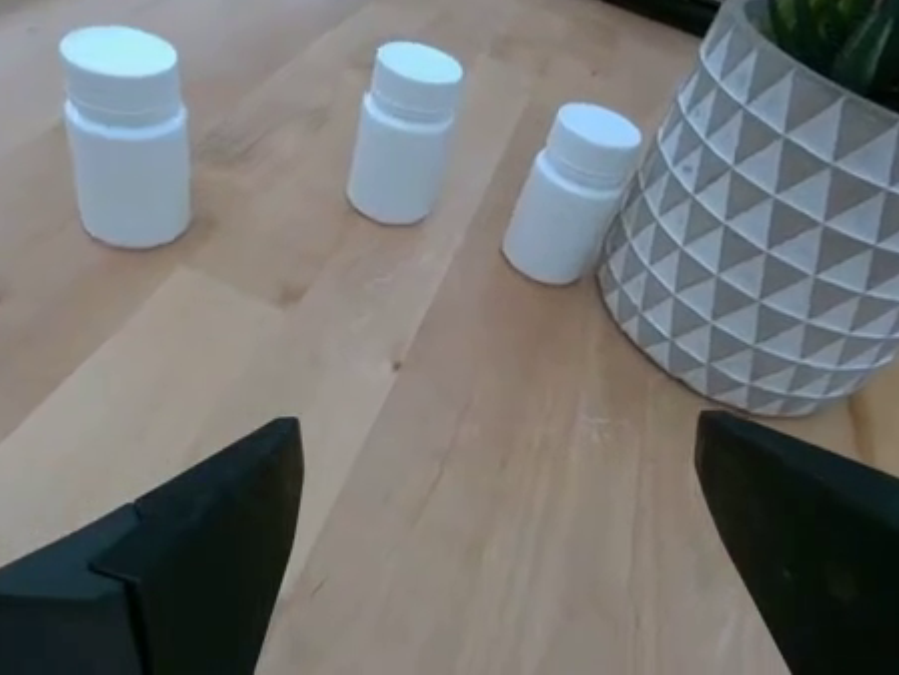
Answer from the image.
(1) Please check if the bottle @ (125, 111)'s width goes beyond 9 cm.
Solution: no
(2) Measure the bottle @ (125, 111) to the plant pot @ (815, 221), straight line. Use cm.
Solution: About 23 cm, straight-line.
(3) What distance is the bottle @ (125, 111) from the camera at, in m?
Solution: It's 0.21 m away.
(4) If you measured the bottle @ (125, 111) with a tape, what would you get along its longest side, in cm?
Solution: Probably 8 cm.
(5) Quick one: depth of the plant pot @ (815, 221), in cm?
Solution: 21 cm.
